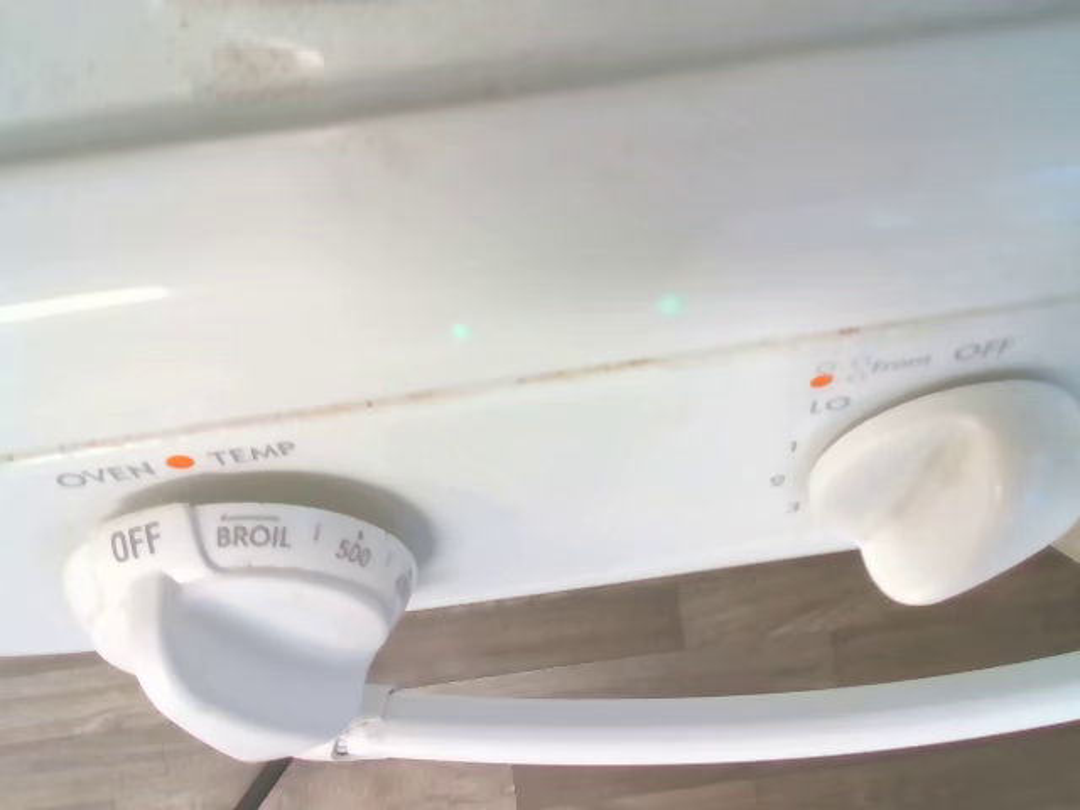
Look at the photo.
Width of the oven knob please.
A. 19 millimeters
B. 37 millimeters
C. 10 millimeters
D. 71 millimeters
B
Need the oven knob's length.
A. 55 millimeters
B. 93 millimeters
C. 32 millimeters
A
